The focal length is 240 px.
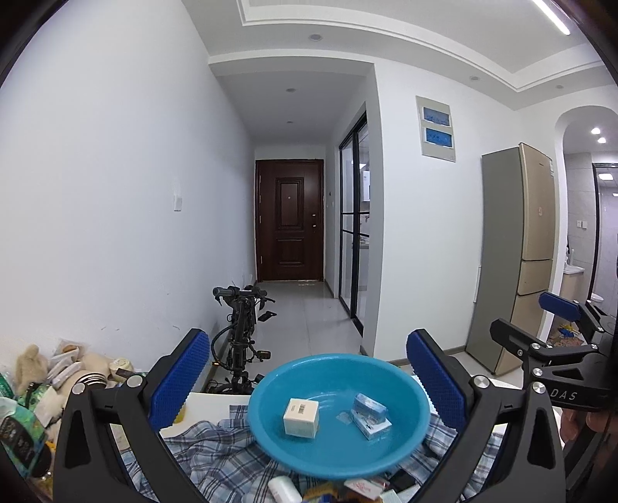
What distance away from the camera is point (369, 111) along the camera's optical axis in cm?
155.5

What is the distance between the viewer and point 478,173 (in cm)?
147.1

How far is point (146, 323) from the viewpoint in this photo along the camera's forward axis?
826 mm

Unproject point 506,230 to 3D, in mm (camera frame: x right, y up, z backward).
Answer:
(1453, 225, -1278)

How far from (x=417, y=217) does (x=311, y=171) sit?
2.831m

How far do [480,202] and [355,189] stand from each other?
4.405ft

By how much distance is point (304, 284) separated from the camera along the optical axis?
13.469 ft

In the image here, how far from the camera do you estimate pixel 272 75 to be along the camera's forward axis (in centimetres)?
158.8

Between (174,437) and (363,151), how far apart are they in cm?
267.1

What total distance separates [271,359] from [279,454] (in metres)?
1.748

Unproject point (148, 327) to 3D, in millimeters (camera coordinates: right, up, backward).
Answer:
(-704, -294, -844)

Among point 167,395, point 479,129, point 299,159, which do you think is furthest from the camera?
point 299,159

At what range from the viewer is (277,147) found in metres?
3.807

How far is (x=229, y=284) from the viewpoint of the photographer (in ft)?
7.689

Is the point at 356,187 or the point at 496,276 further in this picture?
the point at 356,187

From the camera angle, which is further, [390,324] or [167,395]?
[390,324]

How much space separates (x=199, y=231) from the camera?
152.4cm
